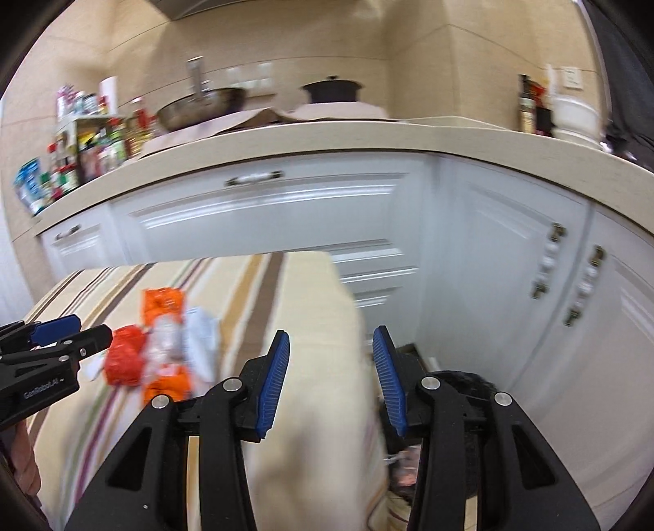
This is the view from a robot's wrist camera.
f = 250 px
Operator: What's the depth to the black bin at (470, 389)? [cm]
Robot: approximately 40.8 cm
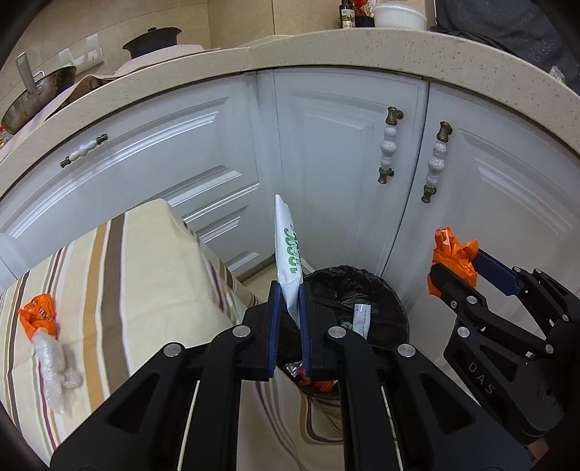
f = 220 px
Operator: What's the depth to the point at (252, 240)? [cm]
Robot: approximately 73.6 cm
